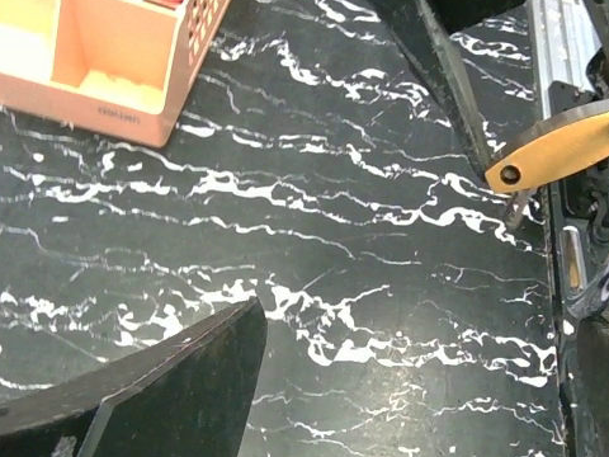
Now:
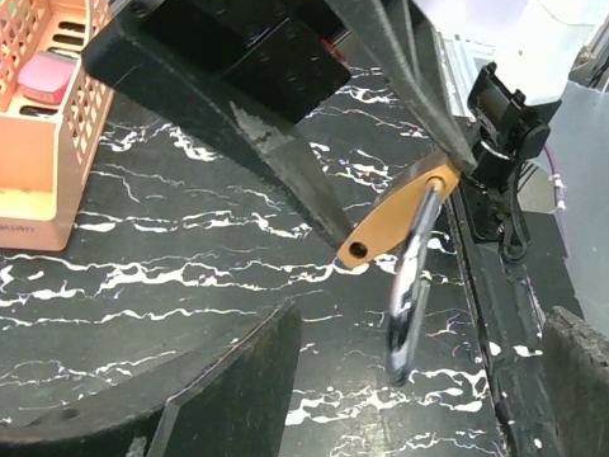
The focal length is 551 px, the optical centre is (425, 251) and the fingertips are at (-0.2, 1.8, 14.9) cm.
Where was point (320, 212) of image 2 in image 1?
[473, 126]
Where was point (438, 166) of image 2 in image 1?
out of view
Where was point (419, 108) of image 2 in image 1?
out of view
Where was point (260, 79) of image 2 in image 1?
out of view
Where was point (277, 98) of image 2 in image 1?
out of view
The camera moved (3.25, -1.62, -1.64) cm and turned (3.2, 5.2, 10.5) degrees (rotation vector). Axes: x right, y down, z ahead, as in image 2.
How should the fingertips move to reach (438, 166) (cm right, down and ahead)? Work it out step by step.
In image 1: out of view, so can't triangulate
Depth by eye ≈ 20.4 cm
Right of the camera = (x - centre x) · depth / focal length = (438 - 425) · 20.4 / 551 = 0.5 cm
Down from the camera = (y - centre y) · depth / focal length = (166 - 251) · 20.4 / 551 = -3.1 cm
From the fingertips = (right, down, depth) - fingertips = (0.5, -3.1, 20.4) - (-0.2, 1.8, 14.9) = (0.7, -4.9, 5.5) cm
Would the fingertips close on that exact spot? no
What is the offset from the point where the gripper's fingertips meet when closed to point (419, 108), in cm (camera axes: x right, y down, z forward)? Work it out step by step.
In image 1: out of view, so can't triangulate
Depth by eye ≈ 20.7 cm
Right of the camera = (x - centre x) · depth / focal length = (419 - 425) · 20.7 / 551 = -0.2 cm
Down from the camera = (y - centre y) · depth / focal length = (108 - 251) · 20.7 / 551 = -5.4 cm
From the fingertips = (right, down, depth) - fingertips = (-0.2, -5.4, 20.7) - (-0.2, 1.8, 14.9) = (0.0, -7.2, 5.8) cm
Would the fingertips close on that exact spot? no
